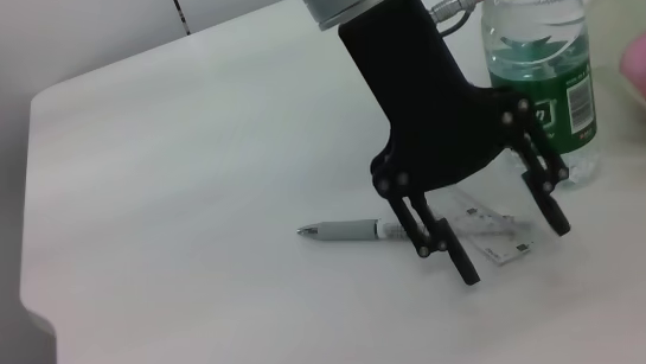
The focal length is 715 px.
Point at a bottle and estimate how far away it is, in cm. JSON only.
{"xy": [542, 56], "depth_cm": 40.5}
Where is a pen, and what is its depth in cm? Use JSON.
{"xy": [347, 229], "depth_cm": 45.5}
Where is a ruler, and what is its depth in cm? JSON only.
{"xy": [495, 229], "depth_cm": 42.7}
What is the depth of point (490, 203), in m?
0.46
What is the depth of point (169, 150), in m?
0.63
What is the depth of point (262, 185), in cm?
54.2
